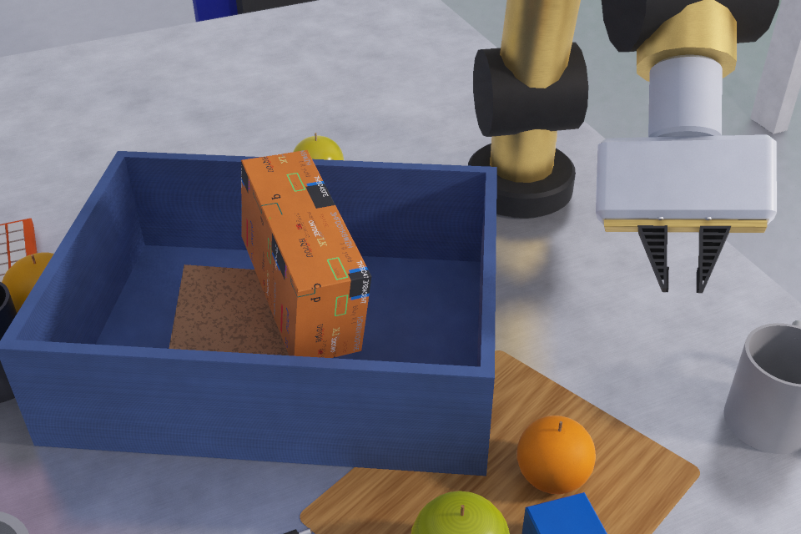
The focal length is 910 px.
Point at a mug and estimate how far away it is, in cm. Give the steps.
Location: (764, 396)
Endpoints: (762, 325), (762, 450)
Size in pixels = 450 - 325 = 125 px
Physical size ~ 10.9 cm
Depth = focal length * physical size / size in pixels = 910 * 10.9 / 125 = 79.4 cm
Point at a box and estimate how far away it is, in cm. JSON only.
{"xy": [304, 256], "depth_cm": 72.2}
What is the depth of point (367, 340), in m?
0.91
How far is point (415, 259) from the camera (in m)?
1.01
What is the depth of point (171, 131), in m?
1.23
